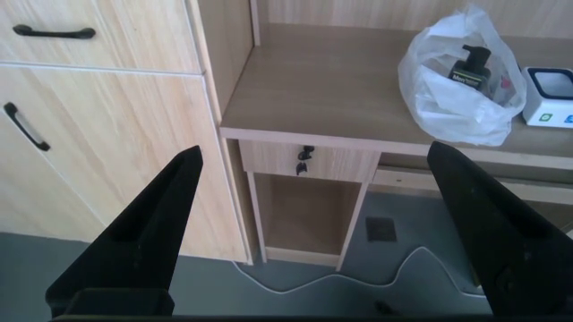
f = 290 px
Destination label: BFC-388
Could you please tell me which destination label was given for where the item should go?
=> The destination label is BFC-388.
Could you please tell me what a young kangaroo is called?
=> A young kangaroo is called a joey.
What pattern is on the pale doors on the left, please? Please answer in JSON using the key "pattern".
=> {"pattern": "wood grain"}
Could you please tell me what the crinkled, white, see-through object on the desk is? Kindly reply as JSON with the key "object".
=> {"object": "plastic bag"}
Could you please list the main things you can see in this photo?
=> Wooden cabinets, desk, plastic bag, dark pump bottle, keys, white box, cable
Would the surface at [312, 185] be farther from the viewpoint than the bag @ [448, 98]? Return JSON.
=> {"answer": true}
